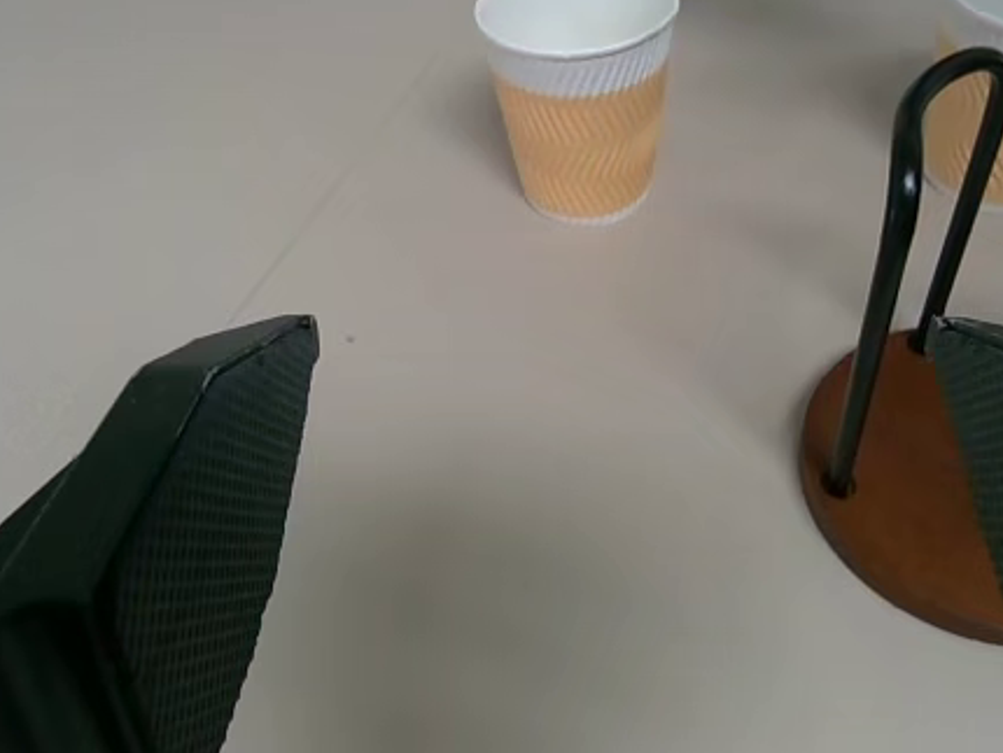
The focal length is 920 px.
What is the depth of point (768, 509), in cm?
28.0
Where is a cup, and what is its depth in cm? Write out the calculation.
Pixel: (574, 26)
Edges: (495, 89), (663, 89)
Size in the image = 663 − 495 = 168 px
True size ≈ 6.2 cm
Depth = focal length × true size / size in the image = 920 × 6.2 / 168 = 34.0 cm
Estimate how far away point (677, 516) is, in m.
0.283
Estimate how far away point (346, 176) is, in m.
0.413
